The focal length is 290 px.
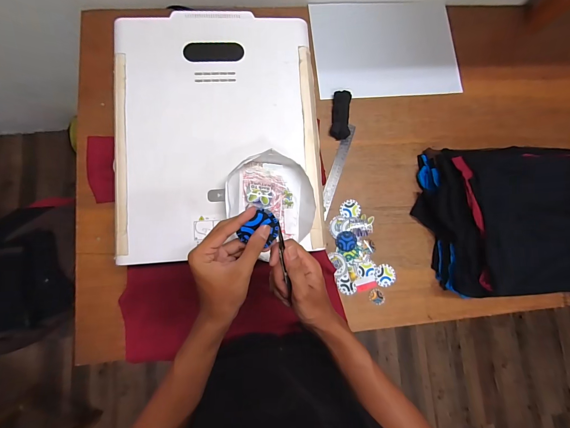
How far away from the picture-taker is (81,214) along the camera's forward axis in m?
0.70

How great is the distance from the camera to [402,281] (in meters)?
0.76

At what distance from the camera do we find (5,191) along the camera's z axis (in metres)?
1.48

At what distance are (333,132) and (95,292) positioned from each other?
2.309ft

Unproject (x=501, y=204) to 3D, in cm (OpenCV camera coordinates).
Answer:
(47.6, -2.2, 64.6)

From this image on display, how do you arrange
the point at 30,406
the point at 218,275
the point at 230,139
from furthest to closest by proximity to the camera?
1. the point at 30,406
2. the point at 230,139
3. the point at 218,275

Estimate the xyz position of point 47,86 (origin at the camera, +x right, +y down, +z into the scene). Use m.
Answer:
(-1.212, -0.648, 1.498)

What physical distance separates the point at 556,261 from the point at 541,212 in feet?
0.51

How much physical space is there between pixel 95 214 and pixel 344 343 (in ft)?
2.11

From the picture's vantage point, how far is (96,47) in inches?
30.82

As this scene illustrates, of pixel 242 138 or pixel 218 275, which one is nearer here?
pixel 218 275

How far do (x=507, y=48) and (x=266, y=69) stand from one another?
29.89 inches

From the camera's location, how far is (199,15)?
2.070ft

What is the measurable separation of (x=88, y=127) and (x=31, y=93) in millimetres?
1135

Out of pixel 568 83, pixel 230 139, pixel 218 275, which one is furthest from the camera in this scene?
pixel 568 83

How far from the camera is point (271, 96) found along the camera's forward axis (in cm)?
61.5

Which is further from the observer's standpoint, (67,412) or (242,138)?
(67,412)

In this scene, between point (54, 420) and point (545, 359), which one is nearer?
point (54, 420)

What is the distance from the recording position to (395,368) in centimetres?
150.0

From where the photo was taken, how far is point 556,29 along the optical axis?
85.7 cm

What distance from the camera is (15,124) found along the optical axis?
1506 millimetres

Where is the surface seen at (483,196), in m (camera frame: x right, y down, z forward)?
(0.435, -0.039, 0.644)

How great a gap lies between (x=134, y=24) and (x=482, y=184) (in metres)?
0.81
